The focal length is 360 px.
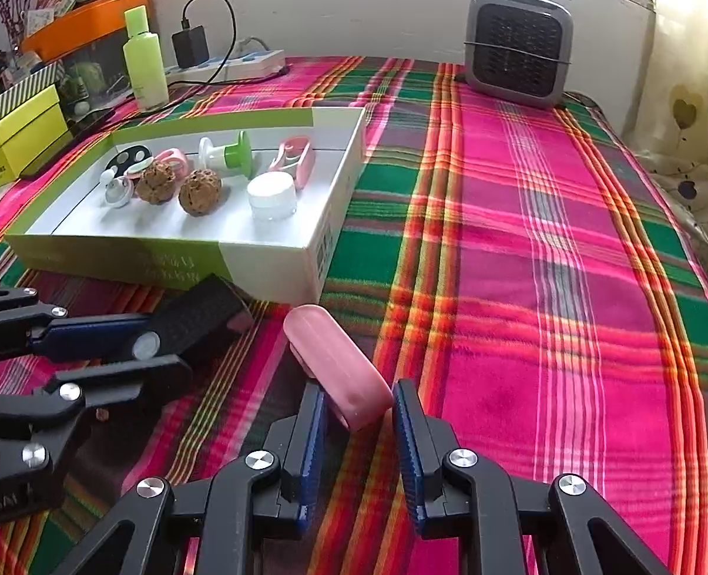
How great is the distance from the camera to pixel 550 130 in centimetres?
29.4

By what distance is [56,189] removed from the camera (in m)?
0.211

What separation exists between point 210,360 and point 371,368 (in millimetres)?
65

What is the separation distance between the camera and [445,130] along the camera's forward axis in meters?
0.276

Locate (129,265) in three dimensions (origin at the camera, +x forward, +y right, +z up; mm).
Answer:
(158, -114, 12)

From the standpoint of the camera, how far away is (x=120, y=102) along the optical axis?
48.6 centimetres

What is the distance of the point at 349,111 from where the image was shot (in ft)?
0.735

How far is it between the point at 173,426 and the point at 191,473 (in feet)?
0.071

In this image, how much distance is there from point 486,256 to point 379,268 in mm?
56

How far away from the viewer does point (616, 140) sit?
0.983 ft

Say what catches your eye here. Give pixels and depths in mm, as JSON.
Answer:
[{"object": "grey fan heater", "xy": [520, 46], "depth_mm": 290}, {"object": "white power strip", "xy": [235, 65], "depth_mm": 416}, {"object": "shallow green-and-white box", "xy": [323, 234], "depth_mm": 157}]

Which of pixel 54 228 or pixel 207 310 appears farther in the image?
pixel 54 228

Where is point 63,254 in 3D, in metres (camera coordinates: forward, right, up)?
(0.166, -0.176, 0.022)

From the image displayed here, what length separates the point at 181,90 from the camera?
0.435 metres

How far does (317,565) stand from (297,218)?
16.9cm

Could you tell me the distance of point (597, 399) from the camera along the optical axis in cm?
12.0

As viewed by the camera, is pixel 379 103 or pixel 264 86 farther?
pixel 264 86

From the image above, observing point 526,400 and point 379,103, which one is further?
point 379,103
